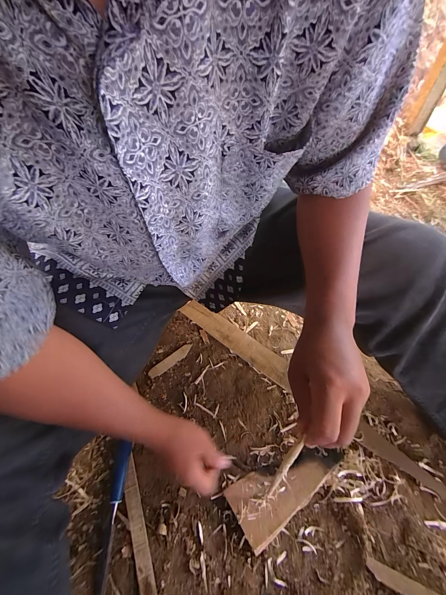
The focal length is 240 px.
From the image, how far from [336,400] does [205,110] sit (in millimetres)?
266

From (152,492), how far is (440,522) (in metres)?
0.494

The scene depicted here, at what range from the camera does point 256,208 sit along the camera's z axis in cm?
30.7

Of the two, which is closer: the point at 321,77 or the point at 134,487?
the point at 321,77

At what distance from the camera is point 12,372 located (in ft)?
0.718

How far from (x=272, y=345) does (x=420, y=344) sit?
283 millimetres

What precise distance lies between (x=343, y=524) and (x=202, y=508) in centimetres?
23.1

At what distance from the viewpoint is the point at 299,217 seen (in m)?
0.341

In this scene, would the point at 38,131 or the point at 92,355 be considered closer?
the point at 38,131

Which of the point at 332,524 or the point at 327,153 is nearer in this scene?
the point at 327,153

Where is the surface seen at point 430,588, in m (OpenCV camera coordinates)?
(0.310, 0.434, 0.362)

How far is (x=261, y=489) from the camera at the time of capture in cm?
40.3

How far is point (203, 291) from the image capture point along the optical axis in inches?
15.74

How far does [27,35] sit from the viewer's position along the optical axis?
122 mm

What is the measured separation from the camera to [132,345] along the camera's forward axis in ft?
1.170

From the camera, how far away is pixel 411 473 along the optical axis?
1.477 feet

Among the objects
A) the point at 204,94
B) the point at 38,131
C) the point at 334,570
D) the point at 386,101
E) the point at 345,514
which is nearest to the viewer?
the point at 38,131

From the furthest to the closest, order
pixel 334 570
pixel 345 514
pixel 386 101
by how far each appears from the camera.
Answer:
pixel 345 514 > pixel 334 570 > pixel 386 101

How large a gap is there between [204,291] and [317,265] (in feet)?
0.589

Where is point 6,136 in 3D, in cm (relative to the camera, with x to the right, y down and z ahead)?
(-13.0, -9.6, 14.5)

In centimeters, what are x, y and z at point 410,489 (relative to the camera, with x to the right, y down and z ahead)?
(33.9, 34.7, 43.8)

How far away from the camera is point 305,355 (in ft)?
0.908

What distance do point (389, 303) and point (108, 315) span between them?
400 millimetres
